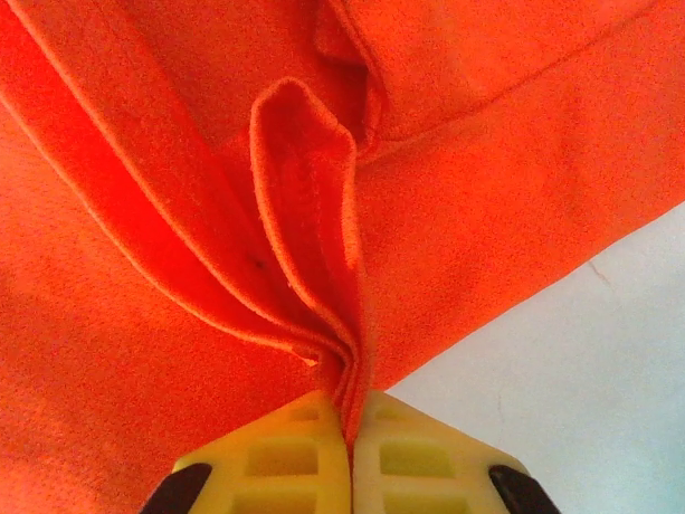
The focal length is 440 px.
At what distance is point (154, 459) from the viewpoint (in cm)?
12.2

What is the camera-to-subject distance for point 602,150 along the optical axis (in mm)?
161

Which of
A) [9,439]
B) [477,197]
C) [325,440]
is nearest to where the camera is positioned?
[325,440]

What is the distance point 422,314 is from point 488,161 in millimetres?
57

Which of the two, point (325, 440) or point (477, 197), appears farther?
point (477, 197)

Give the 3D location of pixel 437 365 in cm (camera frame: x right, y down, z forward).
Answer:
(3.4, 3.9, 15.8)

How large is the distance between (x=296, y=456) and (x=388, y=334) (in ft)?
0.241

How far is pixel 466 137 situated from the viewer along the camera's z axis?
145mm

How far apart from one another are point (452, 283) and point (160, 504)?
112 mm

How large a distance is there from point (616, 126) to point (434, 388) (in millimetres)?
118

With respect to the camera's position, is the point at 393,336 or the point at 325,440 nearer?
the point at 325,440

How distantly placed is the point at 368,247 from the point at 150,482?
0.092 meters

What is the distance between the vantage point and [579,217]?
0.520ft

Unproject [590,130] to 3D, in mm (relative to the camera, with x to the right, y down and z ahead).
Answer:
(90, -46, 158)

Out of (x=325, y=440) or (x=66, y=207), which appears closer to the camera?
(x=325, y=440)

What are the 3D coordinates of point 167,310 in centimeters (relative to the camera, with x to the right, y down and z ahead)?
(-5.0, 1.5, 12.5)

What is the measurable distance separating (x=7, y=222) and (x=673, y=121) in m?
0.227

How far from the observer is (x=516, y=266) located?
0.153 m

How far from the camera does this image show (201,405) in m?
0.126

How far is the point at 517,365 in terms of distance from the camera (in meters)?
0.167

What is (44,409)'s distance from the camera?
0.381ft

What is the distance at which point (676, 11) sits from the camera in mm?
162

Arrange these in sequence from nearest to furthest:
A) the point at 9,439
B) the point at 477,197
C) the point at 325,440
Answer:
the point at 325,440 < the point at 9,439 < the point at 477,197
